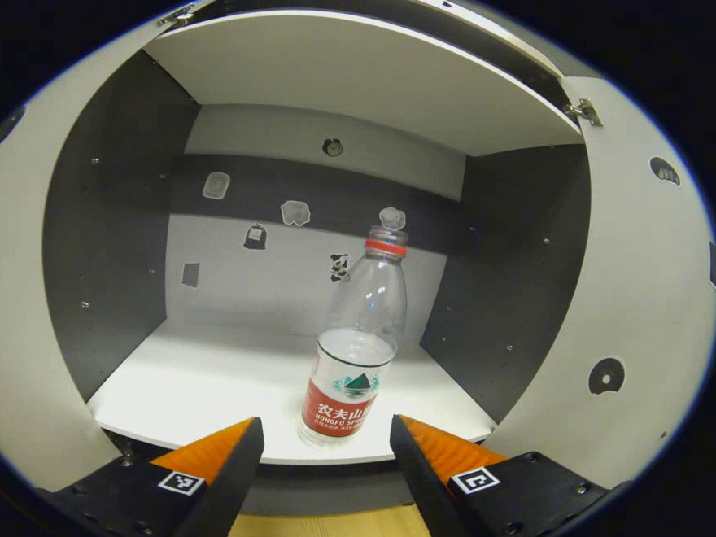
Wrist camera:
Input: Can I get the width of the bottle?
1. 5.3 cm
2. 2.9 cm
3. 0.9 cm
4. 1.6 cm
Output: 1.
